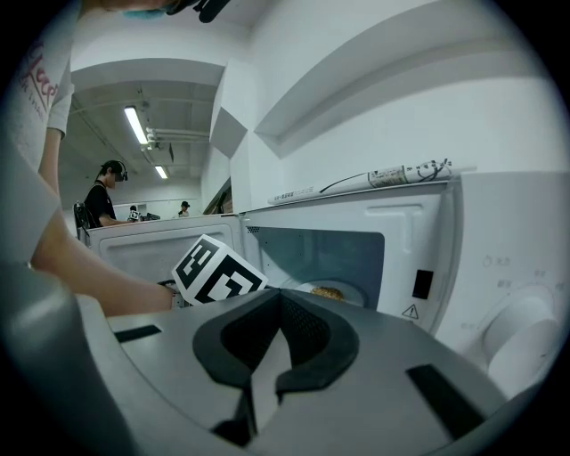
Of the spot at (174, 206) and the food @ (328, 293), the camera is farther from the spot at (174, 206).
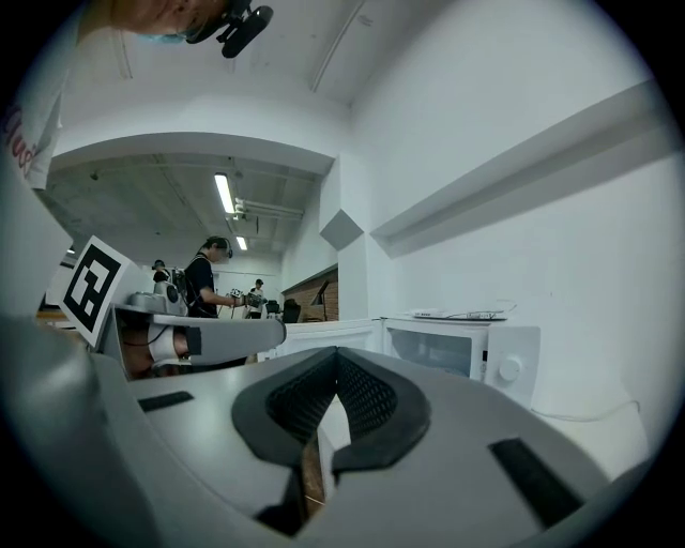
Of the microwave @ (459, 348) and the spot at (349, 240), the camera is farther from the spot at (349, 240).
